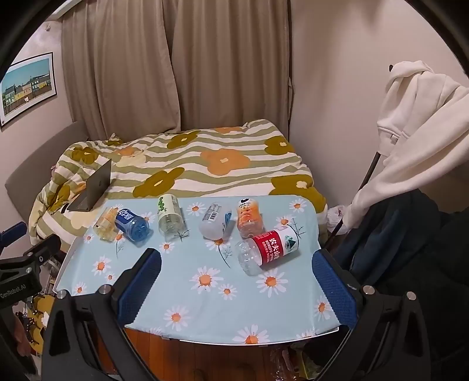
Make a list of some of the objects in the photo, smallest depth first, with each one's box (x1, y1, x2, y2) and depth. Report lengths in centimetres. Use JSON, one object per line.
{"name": "clear plastic bottle", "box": [234, 226, 299, 276], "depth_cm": 34.4}
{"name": "clear plastic bottle", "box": [237, 198, 264, 238], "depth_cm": 39.0}
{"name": "blue plastic bottle", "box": [115, 208, 150, 242], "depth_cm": 39.3}
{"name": "clear plastic bottle", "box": [199, 203, 232, 241], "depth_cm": 39.3}
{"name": "clear plastic bottle", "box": [93, 208, 118, 241], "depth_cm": 39.5}
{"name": "clear plastic bottle", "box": [157, 194, 185, 241], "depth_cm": 41.1}
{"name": "laptop", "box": [67, 160, 112, 212], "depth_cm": 80.3}
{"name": "striped floral blanket", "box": [29, 120, 325, 251], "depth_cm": 105.4}

